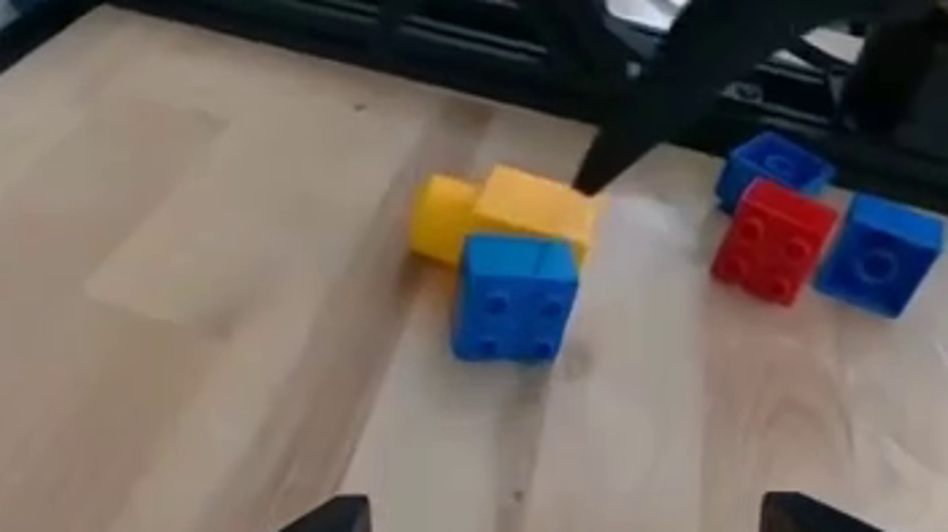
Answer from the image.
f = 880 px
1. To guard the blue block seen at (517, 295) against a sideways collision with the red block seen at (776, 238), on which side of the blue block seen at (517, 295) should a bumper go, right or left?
Right.
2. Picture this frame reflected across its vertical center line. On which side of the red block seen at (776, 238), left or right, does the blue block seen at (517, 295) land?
Right.
